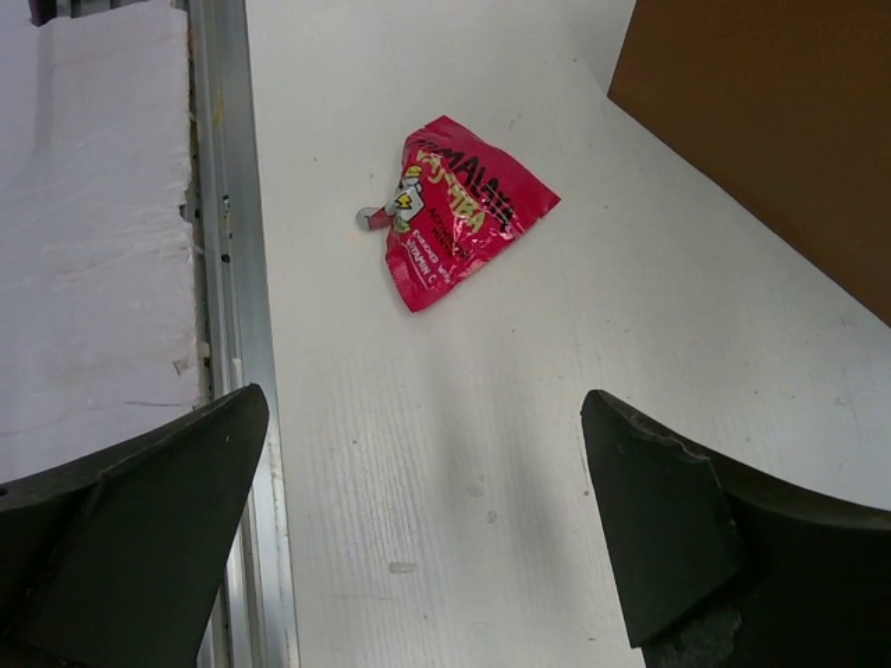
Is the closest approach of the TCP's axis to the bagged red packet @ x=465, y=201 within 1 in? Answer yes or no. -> no
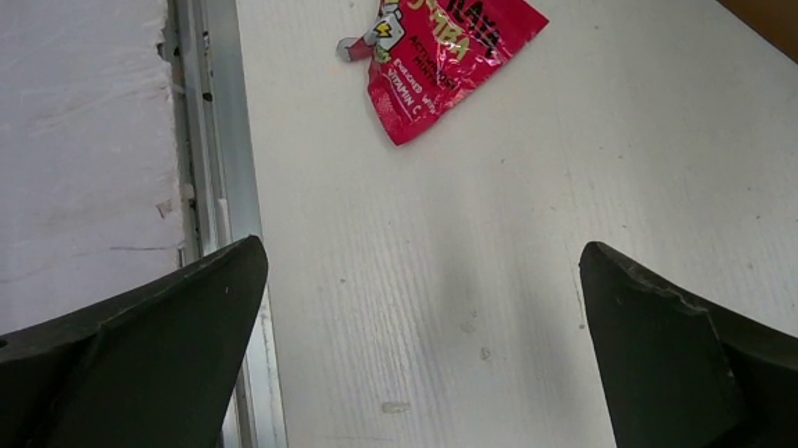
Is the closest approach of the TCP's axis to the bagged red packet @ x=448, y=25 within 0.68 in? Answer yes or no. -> no
